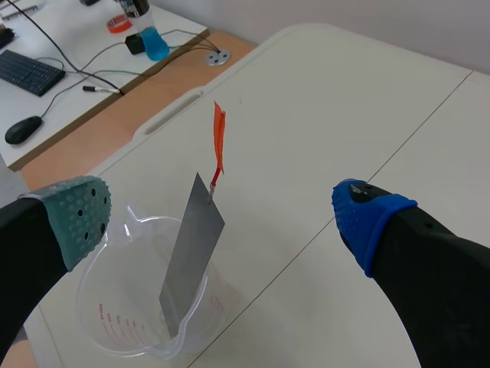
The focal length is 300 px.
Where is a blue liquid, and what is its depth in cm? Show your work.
Pixel: (157, 47)
Edges: (145, 49), (161, 38)
Apparent size = √((161 - 145)² + (49 - 38)²) = 19 px
Physical size ≈ 5.8 cm
Distance = focal length × physical size / apparent size = 300 × 5.8 / 19 = 91.6 cm
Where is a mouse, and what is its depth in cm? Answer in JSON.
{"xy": [23, 129], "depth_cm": 80.9}
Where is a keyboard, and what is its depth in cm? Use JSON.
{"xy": [36, 77], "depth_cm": 96.7}
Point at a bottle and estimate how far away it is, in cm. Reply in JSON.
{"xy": [147, 23], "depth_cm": 83.8}
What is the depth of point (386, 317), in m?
0.244
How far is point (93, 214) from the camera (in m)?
0.104
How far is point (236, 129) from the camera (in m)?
0.388
